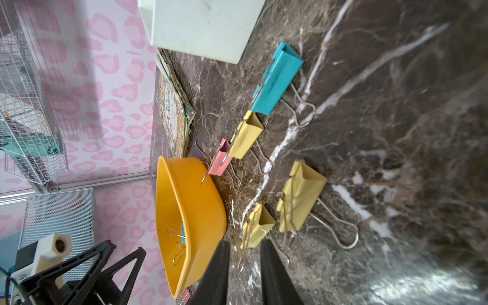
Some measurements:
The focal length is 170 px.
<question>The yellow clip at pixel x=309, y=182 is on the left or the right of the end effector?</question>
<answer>The yellow clip at pixel x=309, y=182 is positioned to the gripper's right.</answer>
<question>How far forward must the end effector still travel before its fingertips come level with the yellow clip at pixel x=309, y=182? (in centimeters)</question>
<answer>The axial distance from the jaws to the yellow clip at pixel x=309, y=182 is 3.5 centimeters.</answer>
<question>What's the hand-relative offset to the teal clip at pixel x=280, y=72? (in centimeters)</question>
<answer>For the jaws to reach the teal clip at pixel x=280, y=72, they need to travel 2.8 centimeters right, 8.1 centimeters up and 8.0 centimeters forward.</answer>
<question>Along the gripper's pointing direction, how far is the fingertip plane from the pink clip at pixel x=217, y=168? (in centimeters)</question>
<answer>Depth-wise, along the approach, the pink clip at pixel x=217, y=168 lies in front of the fingers by 13.8 centimeters.</answer>
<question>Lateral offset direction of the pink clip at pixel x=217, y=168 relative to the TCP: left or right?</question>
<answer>With the gripper as reference, the pink clip at pixel x=217, y=168 sits to the left.</answer>
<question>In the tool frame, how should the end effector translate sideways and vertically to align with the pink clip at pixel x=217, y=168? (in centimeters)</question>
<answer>The in-plane displacement from the gripper axis to the pink clip at pixel x=217, y=168 amounts to 3.5 centimeters left and 3.5 centimeters down.</answer>
